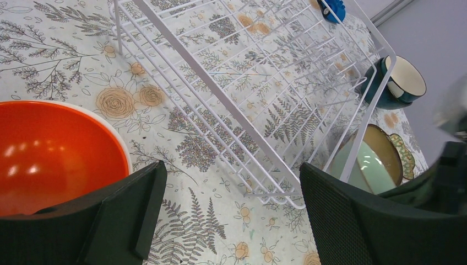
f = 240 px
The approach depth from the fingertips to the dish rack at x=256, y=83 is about 24 centimeters.
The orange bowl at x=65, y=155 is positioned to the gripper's left.
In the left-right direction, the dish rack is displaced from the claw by 4 centimeters right.
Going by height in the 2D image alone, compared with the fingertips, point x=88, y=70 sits higher.
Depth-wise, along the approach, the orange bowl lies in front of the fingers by 3 centimeters.
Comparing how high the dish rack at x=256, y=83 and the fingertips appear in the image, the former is higher.
